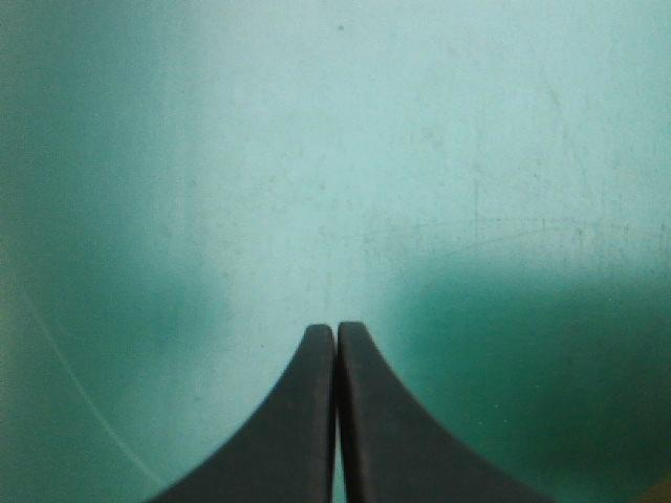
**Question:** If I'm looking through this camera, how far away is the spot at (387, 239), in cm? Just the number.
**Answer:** 27.4

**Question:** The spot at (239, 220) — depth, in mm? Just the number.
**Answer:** 245

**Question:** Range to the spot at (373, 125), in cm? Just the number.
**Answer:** 27.4

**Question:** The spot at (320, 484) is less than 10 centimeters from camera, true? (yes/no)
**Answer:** yes

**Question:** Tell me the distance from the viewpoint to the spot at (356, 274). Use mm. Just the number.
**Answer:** 267

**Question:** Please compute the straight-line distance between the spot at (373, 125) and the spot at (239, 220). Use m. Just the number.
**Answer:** 0.088

